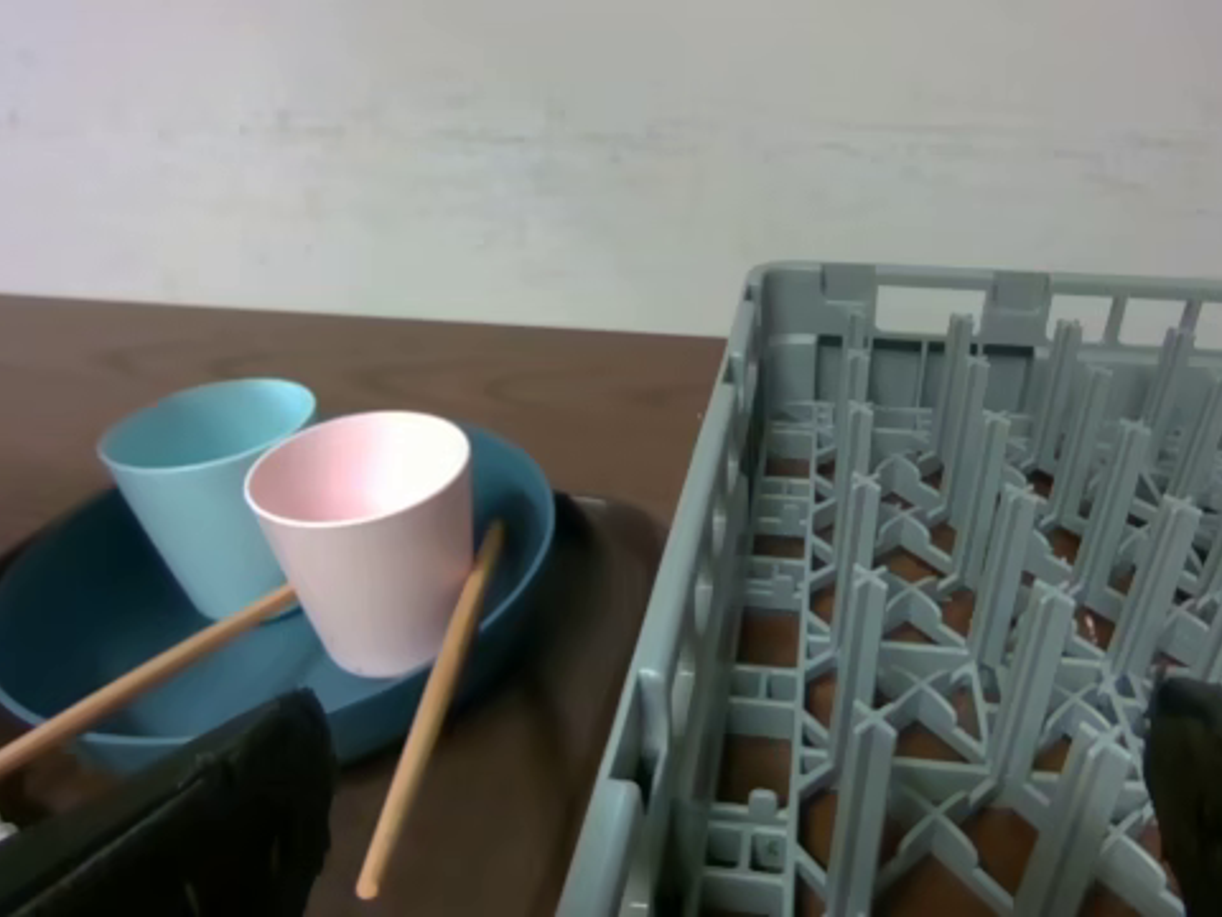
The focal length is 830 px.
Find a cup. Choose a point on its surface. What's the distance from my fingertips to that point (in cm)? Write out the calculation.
Where the fingertips would meet: at (718, 758), depth ≈ 9.5 cm
Cup: at (362, 485), depth ≈ 32.8 cm
Ahead = object depth − fingertip depth = 32.8 − 9.5 = 23.3 cm
Right of the fingertips ≈ -14.2 cm
Down from the fingertips ≈ -2.3 cm
Distance = √(ahead² + right² + down²) = √(23.3² + (-14.2)² + (-2.3)²) = 27.4 cm
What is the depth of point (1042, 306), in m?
0.446
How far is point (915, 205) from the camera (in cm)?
56.0
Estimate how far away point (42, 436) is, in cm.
49.5
